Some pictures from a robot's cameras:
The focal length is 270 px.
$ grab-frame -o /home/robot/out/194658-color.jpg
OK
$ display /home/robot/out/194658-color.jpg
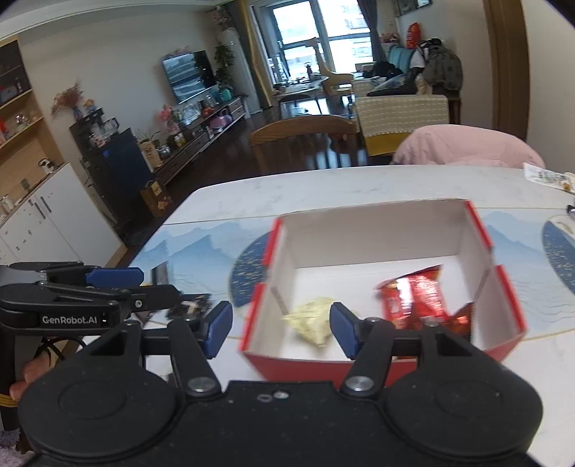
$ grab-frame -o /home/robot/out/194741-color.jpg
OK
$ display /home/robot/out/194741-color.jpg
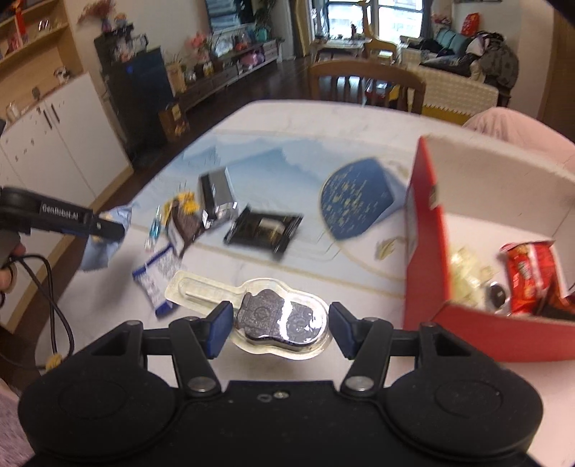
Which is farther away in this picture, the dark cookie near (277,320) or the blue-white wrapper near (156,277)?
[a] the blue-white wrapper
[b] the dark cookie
a
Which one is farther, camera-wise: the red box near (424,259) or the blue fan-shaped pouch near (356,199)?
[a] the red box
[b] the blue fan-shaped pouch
b
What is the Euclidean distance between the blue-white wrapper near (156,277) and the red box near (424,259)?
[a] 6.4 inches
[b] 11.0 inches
b
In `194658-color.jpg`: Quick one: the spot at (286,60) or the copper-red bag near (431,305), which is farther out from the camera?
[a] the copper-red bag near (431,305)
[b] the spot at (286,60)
b
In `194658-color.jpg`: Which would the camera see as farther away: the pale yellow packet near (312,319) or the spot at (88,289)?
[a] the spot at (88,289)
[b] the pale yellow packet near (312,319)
b
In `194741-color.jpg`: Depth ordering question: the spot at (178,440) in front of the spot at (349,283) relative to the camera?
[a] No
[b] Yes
b
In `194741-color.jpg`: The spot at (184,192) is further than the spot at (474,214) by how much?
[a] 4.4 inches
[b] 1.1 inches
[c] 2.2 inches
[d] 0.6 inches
a
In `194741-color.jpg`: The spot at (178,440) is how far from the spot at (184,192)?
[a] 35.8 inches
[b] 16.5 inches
b
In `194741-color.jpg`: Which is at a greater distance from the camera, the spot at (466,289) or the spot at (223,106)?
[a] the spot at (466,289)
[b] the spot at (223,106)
b
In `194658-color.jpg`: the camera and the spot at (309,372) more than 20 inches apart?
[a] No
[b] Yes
a
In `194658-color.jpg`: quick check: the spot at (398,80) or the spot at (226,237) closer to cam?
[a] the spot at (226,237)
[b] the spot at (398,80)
a
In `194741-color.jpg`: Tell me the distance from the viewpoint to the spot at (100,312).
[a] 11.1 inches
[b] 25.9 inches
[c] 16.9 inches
a
